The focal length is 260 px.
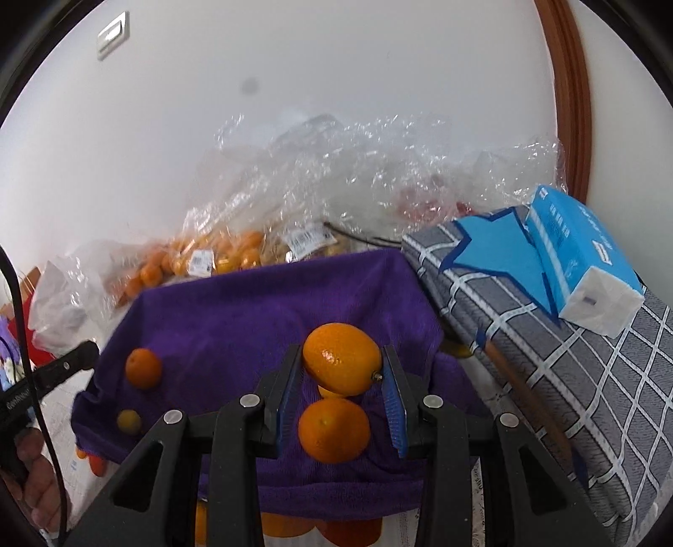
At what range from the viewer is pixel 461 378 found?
132 millimetres

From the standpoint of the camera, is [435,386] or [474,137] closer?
[435,386]

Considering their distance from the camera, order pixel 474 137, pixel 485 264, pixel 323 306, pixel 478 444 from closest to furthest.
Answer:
pixel 478 444 → pixel 485 264 → pixel 323 306 → pixel 474 137

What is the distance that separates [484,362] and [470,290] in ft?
0.179

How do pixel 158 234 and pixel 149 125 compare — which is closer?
pixel 149 125

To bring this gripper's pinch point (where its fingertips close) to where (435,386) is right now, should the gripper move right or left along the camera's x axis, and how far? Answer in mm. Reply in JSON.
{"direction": "right", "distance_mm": 53}

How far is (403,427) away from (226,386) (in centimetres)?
16.6

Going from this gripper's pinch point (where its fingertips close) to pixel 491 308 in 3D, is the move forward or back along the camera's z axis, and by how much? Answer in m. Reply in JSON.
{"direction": "forward", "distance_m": 0.019}

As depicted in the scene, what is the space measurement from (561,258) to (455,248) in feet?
0.326

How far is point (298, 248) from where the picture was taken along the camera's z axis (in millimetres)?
291

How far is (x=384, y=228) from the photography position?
28.6 centimetres

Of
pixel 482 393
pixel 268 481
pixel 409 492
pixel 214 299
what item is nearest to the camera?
pixel 409 492

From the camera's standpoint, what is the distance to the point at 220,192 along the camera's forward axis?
349 millimetres

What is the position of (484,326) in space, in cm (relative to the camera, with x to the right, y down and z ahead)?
(9.3, 2.7, 14.9)

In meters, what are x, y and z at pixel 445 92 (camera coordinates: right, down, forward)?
(0.156, -0.291, 0.285)

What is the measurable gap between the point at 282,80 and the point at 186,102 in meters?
0.160

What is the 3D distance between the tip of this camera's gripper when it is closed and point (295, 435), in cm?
7.1

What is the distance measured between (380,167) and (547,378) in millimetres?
315

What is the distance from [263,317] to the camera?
243 mm

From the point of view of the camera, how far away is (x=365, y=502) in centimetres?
9.1

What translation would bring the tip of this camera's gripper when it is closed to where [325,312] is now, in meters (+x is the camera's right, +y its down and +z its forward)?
(-0.016, -0.012, 0.101)

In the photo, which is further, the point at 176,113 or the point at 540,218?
the point at 176,113

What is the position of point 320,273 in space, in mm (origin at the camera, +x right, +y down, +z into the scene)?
(-20, -12, 250)

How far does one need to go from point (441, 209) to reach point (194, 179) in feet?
1.234

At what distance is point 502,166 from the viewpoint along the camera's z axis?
0.321 meters

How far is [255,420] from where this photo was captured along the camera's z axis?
0.072 m

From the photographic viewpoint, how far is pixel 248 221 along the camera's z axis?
340 mm
